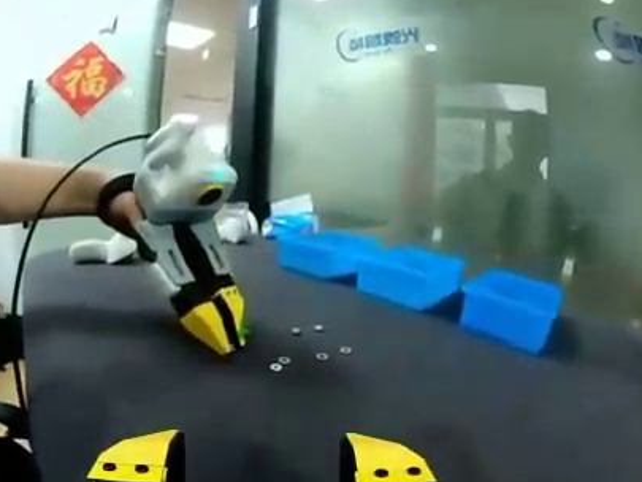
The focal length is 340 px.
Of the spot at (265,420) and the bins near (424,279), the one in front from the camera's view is the spot at (265,420).
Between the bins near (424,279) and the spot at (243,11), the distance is 109.2 centimeters.
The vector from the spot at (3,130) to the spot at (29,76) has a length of 31.3 centimeters.
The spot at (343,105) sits 82.3 centimeters from the camera.
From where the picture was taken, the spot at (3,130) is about 104.5 centimeters away.
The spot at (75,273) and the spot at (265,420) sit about 43.8 centimeters from each other.
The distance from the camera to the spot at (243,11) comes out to 96.5 centimeters.
